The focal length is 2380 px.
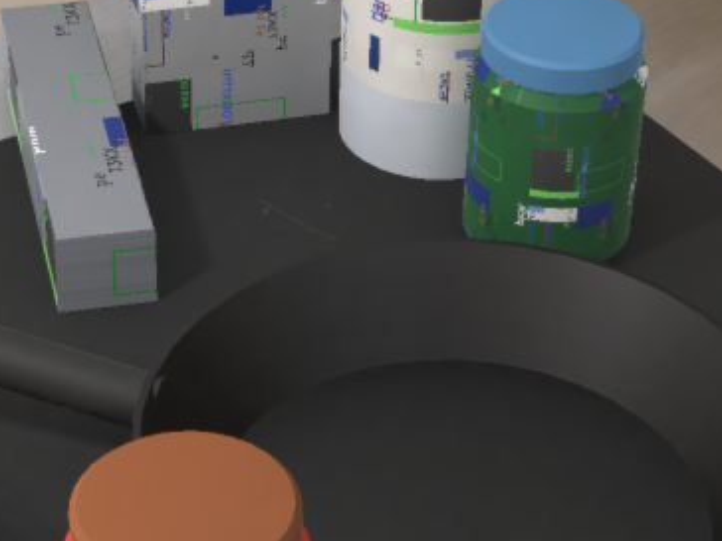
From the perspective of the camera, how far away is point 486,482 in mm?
891

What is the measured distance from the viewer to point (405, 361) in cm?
94.9

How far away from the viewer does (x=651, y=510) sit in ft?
2.890

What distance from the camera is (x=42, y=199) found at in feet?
3.226

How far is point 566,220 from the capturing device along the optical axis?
98.5 centimetres

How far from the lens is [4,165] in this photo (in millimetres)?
1064

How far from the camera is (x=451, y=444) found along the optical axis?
0.908 m
